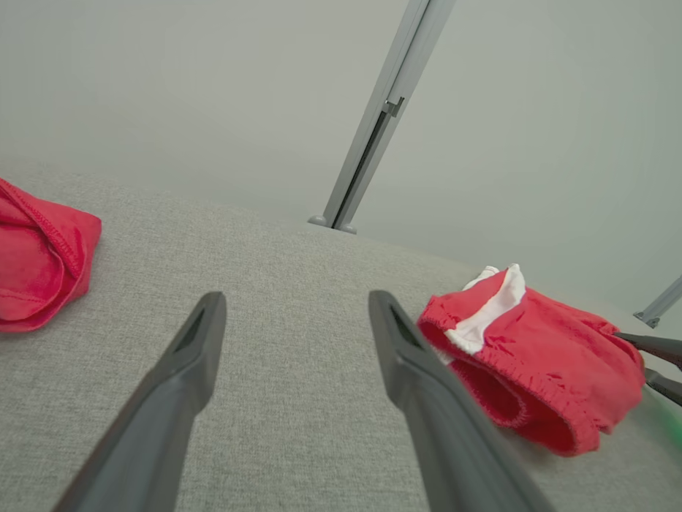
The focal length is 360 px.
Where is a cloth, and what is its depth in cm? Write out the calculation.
Pixel: (541, 361)
Endpoints: (432, 297), (623, 417)
Size in pixels = sqrt((623 - 432)^2 + (417 - 297)^2) = 226 px
Actual size: about 14.5 cm
Distance from the camera = focal length * actual size / size in pixels = 360 * 14.5 / 226 = 23.1 cm
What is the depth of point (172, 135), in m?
0.63
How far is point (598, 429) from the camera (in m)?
0.20
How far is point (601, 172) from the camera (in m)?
0.76
